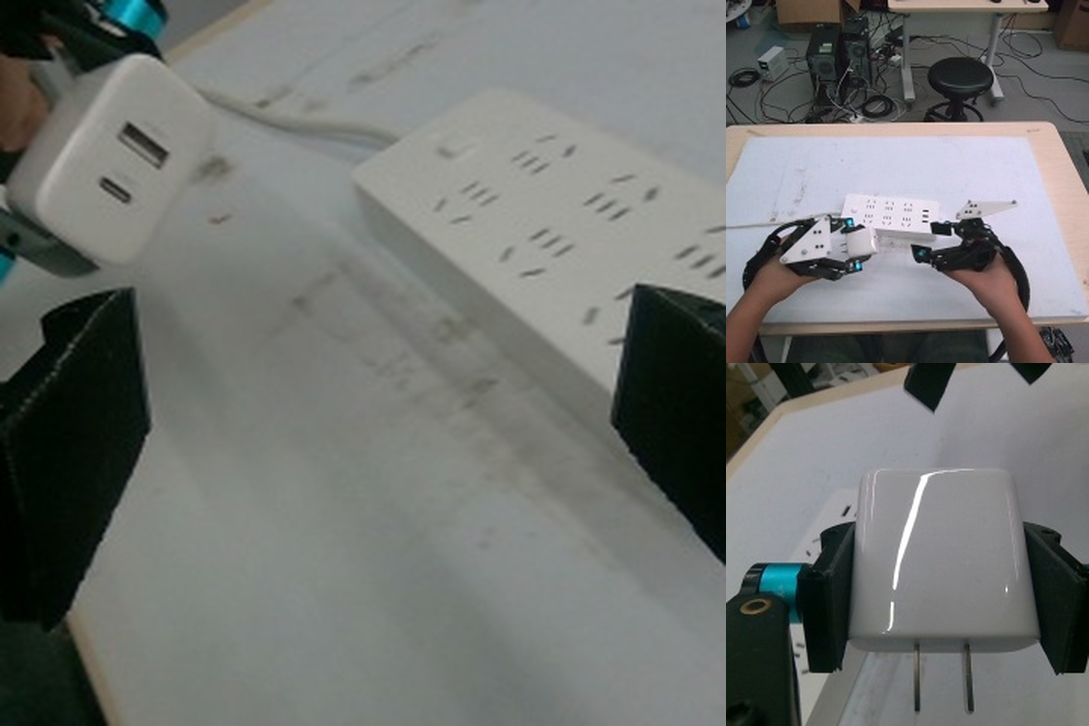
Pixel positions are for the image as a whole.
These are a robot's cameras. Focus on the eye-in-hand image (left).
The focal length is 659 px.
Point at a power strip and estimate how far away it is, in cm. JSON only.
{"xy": [627, 255], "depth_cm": 21.8}
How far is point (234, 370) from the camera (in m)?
0.287
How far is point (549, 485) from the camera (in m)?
0.208
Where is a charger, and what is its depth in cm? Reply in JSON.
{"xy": [113, 149], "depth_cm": 16.4}
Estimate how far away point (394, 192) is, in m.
0.280
